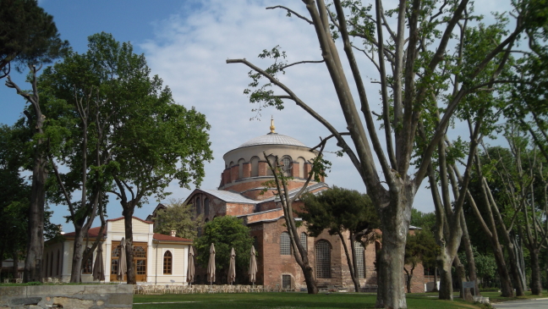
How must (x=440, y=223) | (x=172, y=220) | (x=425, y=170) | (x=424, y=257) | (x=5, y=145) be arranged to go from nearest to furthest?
(x=425, y=170) < (x=440, y=223) < (x=5, y=145) < (x=424, y=257) < (x=172, y=220)

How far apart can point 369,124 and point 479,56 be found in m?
3.59

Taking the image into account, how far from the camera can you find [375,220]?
30.3 metres

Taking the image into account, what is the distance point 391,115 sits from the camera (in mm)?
14930

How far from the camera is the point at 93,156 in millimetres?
22703

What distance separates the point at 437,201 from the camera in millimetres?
16594

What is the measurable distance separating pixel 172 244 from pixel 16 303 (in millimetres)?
24908

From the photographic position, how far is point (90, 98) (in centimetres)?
2189

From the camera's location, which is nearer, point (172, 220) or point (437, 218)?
point (437, 218)

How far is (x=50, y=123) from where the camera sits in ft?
57.4

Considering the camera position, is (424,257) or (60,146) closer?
(60,146)

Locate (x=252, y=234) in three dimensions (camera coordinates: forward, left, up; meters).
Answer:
(38.88, 1.72, -6.32)

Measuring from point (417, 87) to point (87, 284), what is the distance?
331 inches

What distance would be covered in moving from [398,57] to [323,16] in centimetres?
219

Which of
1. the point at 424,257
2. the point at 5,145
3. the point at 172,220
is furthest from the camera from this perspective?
the point at 172,220

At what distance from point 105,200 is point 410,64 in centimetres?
1787

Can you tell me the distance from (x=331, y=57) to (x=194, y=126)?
15.6 meters

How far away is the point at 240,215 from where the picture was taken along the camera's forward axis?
4134 cm

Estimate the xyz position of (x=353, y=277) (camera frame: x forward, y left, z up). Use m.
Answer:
(28.73, -4.65, -7.21)

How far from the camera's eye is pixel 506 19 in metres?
14.3

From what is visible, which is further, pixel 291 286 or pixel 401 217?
pixel 291 286

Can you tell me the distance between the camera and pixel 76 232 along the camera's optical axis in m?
18.2

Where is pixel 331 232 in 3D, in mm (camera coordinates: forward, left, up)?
(30203, -3529, -4809)
